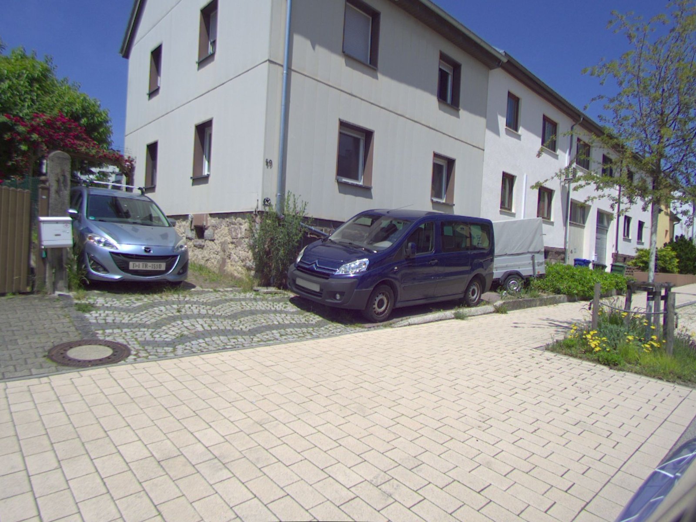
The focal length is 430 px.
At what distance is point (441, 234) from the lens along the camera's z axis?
327 inches

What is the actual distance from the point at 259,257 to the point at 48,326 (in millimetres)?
4001

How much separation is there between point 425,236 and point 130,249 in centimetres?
532

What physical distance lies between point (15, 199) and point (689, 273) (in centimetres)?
3038

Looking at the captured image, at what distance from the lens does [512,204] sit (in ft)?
54.2

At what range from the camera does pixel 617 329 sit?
6502 millimetres

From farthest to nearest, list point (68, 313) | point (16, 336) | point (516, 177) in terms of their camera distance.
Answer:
point (516, 177)
point (68, 313)
point (16, 336)

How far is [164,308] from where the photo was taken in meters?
6.14

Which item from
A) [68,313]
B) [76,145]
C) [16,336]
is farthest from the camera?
[76,145]

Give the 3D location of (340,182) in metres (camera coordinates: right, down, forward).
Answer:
(-0.19, -1.73, 9.83)

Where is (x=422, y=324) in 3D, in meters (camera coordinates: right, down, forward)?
(1.27, 1.05, 7.55)

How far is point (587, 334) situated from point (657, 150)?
109 inches

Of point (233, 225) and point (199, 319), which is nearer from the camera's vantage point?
point (199, 319)

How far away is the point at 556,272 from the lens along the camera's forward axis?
45.4 ft

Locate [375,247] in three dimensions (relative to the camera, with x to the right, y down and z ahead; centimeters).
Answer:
(47, -22, 749)

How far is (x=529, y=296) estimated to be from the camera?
10.9 meters

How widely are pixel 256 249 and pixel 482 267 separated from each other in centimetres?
475

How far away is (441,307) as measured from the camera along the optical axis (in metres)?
8.80

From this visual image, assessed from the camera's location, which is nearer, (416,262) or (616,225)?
(416,262)

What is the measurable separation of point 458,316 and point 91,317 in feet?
20.6

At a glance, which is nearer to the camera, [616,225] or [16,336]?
[16,336]

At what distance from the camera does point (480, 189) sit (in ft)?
47.0

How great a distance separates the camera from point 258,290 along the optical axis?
26.5 ft
